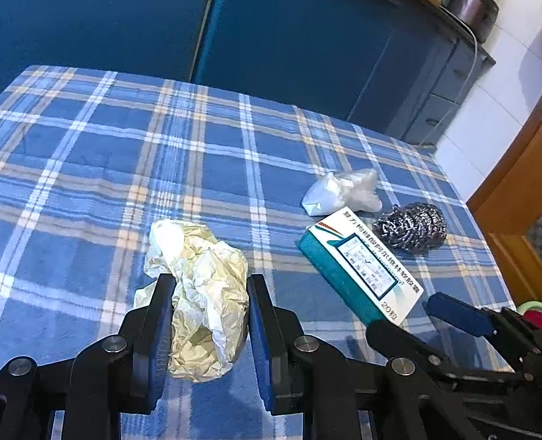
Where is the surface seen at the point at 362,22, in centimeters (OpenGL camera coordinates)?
(21.9, 41.8, -57.8)

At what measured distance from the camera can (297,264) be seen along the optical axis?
0.21m

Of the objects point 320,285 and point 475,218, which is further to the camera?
point 475,218

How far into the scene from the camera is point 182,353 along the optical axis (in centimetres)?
9.9

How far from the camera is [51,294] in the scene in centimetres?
13.4

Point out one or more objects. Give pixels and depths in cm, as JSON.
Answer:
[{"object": "checked tablecloth", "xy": [56, 199], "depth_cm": 17.0}, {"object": "crumpled paper wad", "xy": [202, 301], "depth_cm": 9.3}]

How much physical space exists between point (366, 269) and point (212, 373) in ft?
0.43

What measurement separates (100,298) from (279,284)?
0.346ft

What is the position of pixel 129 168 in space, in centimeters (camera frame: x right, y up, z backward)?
(-10.2, 3.7, -21.1)

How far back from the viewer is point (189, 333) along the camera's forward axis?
98 millimetres

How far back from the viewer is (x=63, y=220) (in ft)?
0.54

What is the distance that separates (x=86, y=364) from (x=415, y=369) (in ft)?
0.27

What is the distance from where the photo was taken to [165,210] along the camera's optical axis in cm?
20.0

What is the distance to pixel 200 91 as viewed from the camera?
318mm

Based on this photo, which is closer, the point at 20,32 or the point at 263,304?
the point at 263,304

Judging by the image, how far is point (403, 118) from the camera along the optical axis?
98.4 cm

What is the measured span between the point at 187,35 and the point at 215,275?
18.40 inches

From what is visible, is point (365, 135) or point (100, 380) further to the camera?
point (365, 135)
